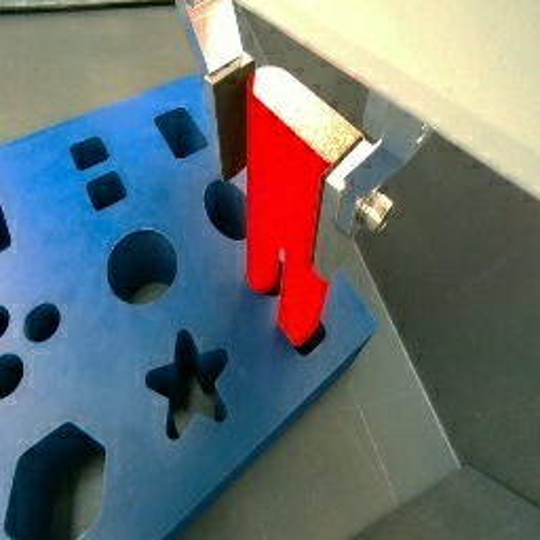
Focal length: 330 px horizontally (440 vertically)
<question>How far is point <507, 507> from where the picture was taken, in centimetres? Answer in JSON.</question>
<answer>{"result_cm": 19.3}</answer>
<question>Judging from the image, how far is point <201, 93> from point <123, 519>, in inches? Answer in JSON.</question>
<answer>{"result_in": 9.6}</answer>
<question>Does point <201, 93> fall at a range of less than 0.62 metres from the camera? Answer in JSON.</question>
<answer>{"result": true}</answer>
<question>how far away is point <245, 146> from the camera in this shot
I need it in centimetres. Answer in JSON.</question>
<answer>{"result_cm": 15.2}</answer>
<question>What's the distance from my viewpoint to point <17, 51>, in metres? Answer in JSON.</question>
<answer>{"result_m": 0.355}</answer>
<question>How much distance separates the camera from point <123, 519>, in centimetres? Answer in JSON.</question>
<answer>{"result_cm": 15.0}</answer>
